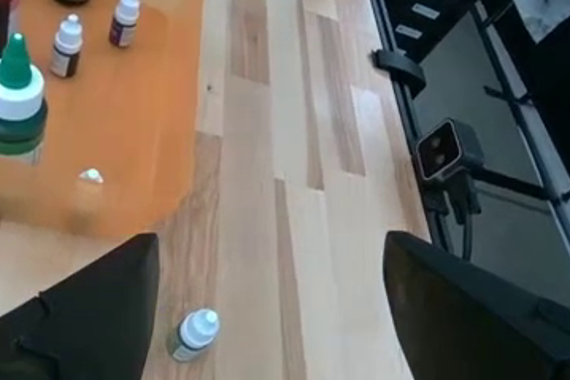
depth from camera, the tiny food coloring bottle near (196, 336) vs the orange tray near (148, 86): closer
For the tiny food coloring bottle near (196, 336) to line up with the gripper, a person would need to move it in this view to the right.
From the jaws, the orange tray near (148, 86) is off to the left as seen in the photo.
